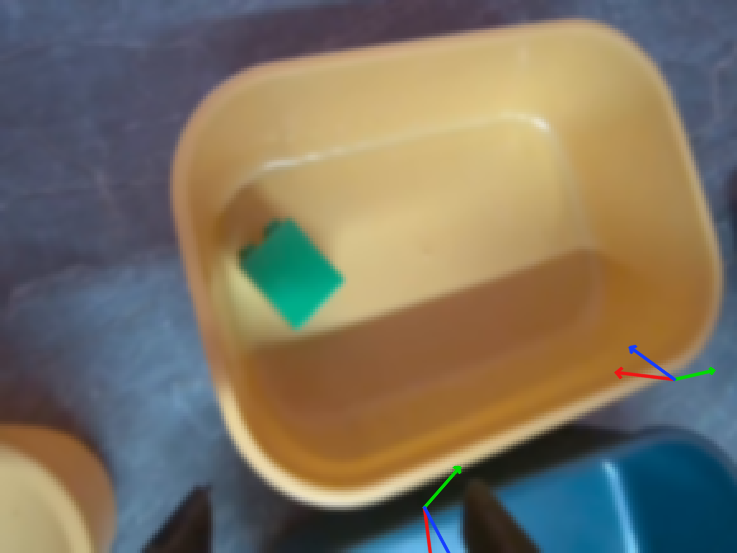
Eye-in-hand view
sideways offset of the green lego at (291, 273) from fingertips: 2.1 centimeters left.
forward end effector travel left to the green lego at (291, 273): 10.2 centimeters.
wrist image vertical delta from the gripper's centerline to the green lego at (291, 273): 0.7 centimeters up.
